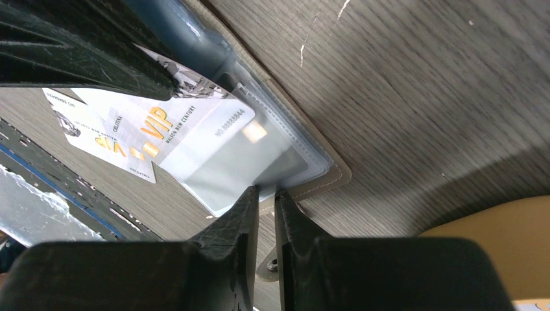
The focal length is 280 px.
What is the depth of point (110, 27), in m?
0.085
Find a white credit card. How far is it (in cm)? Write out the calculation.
Location: (90, 137)
Edge pixels: (46, 97), (144, 179)
Apparent size = sqrt((144 - 46)**2 + (179 - 97)**2) = 128 px
True size ~ 8.7 cm
Distance = focal length * true size / apparent size = 280 * 8.7 / 128 = 19.0 cm
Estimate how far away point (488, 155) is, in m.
0.098
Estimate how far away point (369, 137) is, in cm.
11.2
